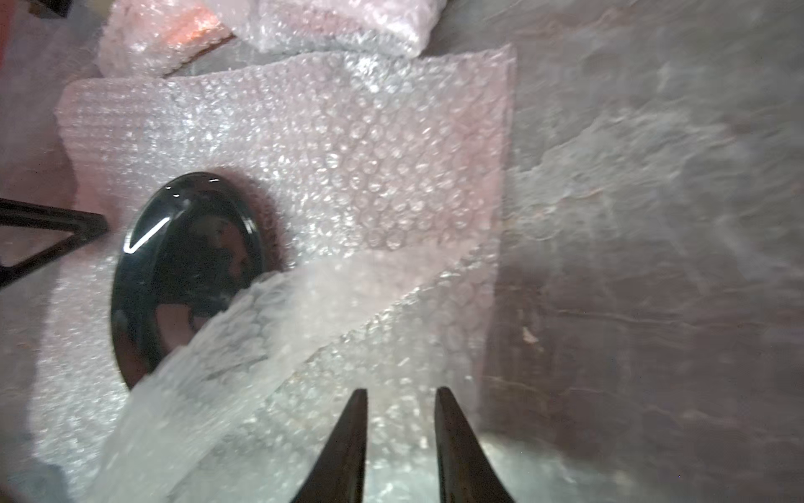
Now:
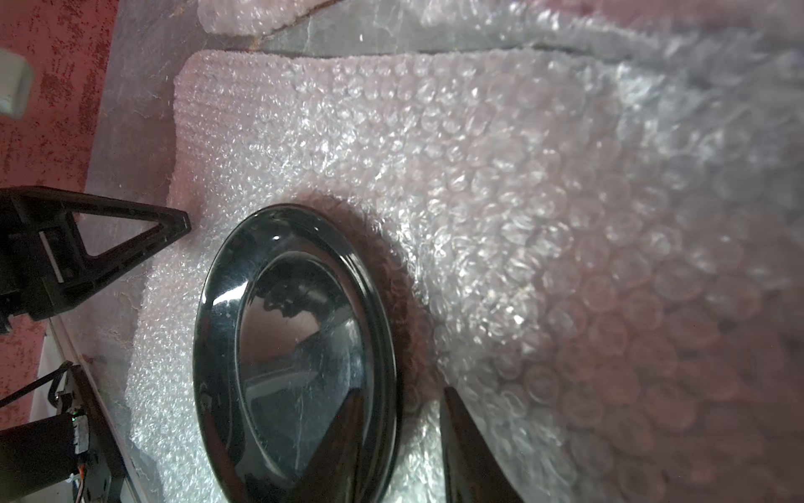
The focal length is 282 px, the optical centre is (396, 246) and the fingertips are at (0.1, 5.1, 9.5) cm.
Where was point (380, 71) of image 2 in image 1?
[236, 79]
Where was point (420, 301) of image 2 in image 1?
[279, 210]
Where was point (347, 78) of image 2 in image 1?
[214, 87]
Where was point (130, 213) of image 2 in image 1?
[45, 225]
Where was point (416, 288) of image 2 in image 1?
[276, 205]
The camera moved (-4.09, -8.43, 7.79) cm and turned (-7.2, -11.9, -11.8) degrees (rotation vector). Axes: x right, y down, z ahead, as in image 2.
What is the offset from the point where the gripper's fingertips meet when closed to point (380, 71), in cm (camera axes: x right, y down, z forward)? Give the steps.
Match in image 1: (236, 79)
Lens distortion: small, but non-square pixels can throw off triangulation
Estimated depth: about 14.0 cm
Right of the camera: about -0.8 cm
Down from the camera: about -8.1 cm
From the fingertips = (right, down, depth) - fingertips = (-0.8, -8.1, 14.0) - (0.1, 5.1, 9.5) = (-0.9, -13.2, 4.5) cm
Between the fingers? no
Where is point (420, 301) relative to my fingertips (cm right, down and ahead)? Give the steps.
Match in image 1: (279, 210)
Lens distortion: small
Without the rotation = (279, 210) rotated by (7.2, 11.9, 11.8) degrees = (353, 160)
Parallax in y = 160 - 301 = -141 px
Pixels from centre = 160 - 246 = -86 px
Depth = (focal length * move down - pixels from centre * move ahead) / parallax = (282 * (-8.43) - (-86) * 7.79) / (-141) = (-2377.26 - (-669.94)) / (-141) = -1707.32 / (-141) = 12.1 cm
Right of the camera: about 1.0 cm
Down from the camera: about 2.2 cm
From the fingertips = (right, down, depth) - fingertips = (1.0, 2.2, 12.1) - (0.1, 5.1, 9.5) = (0.9, -2.9, 2.6) cm
Between the fingers? no
